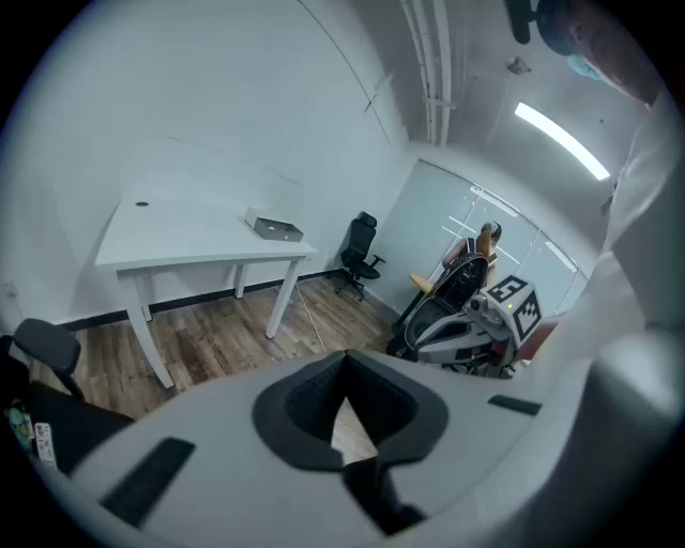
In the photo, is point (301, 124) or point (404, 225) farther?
point (404, 225)

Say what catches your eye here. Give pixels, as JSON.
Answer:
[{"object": "white table", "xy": [183, 241]}, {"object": "box", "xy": [273, 226]}]

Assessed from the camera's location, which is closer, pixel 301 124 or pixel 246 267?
pixel 301 124

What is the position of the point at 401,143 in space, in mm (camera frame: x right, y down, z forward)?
(913, -2013, 2046)

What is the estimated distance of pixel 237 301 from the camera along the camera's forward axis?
1164 mm

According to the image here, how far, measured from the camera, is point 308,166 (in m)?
1.12

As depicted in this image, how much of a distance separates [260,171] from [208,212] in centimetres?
43.2

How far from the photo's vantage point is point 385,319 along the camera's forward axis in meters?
2.19

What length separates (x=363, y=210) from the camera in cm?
229.9

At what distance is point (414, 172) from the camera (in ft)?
7.36

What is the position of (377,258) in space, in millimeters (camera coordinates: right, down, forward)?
(534, -226, 2502)

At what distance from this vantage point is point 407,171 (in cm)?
227.8

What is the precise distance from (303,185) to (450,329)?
1.35 metres

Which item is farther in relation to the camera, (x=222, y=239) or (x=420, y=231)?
(x=420, y=231)

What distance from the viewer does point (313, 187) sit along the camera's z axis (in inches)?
50.98

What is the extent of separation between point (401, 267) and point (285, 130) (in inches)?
89.83

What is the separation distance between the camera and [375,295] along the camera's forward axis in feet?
8.87

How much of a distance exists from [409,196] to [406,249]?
86.6 centimetres
